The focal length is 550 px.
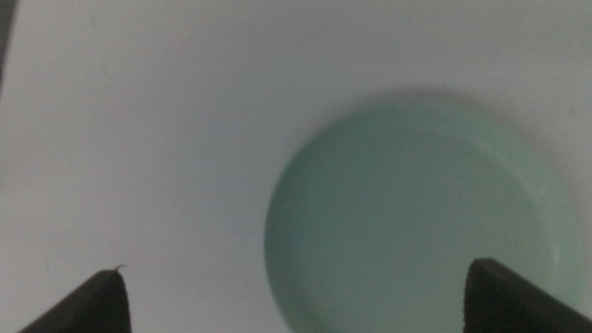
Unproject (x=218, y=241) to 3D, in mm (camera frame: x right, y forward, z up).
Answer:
(-49, 345, -47)

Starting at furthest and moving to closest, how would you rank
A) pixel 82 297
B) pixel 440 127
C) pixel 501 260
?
pixel 440 127
pixel 501 260
pixel 82 297

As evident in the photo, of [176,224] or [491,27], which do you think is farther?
[491,27]

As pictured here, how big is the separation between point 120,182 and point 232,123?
3.24 inches

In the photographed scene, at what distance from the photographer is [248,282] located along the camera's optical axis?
33.8cm

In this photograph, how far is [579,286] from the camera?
1.068ft

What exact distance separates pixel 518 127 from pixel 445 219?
3.14 inches

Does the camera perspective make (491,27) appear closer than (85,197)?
No

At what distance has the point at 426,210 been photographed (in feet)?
1.141

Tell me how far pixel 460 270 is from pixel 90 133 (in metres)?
0.252

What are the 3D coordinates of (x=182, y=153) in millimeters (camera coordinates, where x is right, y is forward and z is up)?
(-74, 360, 8)

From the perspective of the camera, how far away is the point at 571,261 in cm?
33.1

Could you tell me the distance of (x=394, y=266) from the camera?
1.111 feet

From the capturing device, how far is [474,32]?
386mm

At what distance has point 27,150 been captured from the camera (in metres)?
0.362

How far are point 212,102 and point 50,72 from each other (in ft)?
0.381

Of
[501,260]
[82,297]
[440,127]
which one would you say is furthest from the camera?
[440,127]

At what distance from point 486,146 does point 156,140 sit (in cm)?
21.5

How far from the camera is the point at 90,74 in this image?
377 mm

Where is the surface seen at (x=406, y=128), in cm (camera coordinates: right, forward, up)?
(7.2, 36.3, 2.5)

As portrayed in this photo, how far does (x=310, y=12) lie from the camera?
1.286ft

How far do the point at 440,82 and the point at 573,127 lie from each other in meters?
0.088
